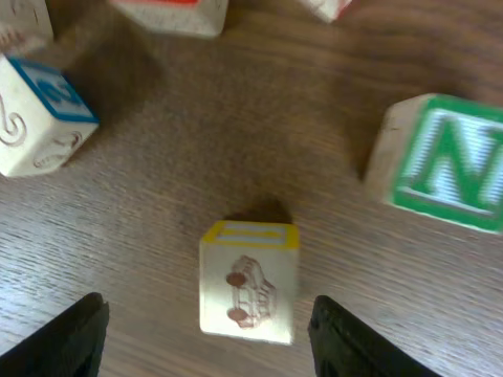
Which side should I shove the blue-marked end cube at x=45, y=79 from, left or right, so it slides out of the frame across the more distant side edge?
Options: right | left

left

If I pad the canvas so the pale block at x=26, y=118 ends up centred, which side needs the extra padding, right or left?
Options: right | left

left

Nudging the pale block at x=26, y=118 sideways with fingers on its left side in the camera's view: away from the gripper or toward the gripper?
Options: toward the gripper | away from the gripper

toward the gripper

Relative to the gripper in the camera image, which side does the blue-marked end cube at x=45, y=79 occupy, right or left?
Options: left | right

left

